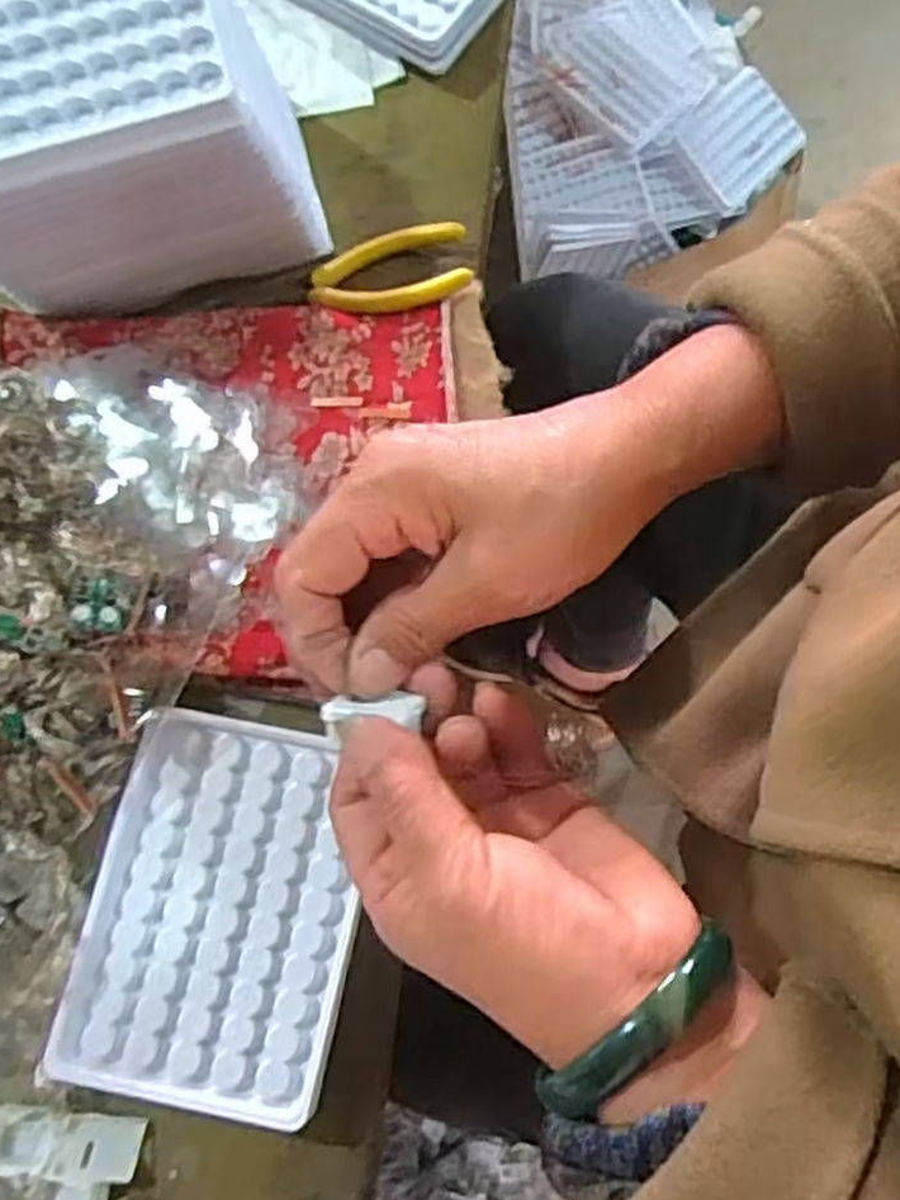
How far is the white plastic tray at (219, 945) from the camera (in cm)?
32.3
